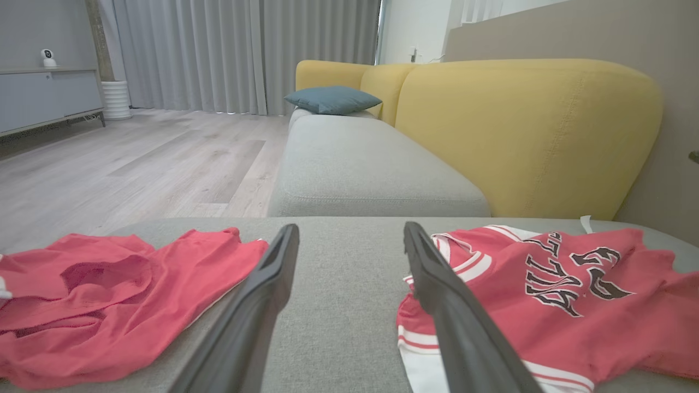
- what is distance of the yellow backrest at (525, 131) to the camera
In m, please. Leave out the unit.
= 0.63
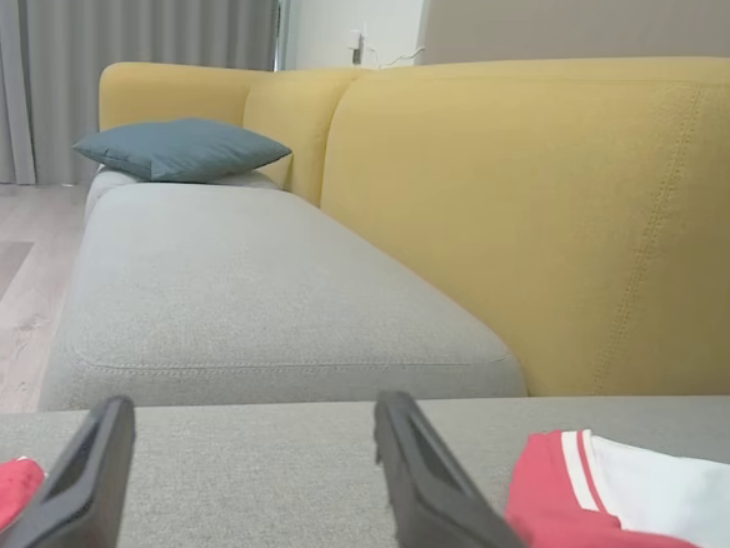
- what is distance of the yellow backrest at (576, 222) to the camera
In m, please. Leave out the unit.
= 0.77
